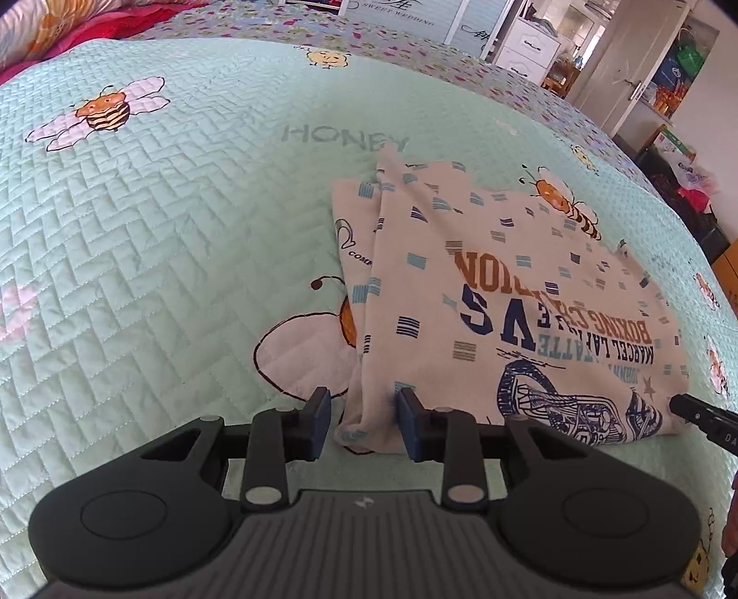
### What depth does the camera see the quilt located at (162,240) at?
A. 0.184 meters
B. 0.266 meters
A

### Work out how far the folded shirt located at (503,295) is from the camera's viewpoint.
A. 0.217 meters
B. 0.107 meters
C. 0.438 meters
A

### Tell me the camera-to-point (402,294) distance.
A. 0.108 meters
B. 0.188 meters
B

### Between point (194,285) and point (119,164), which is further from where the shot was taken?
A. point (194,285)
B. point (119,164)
B

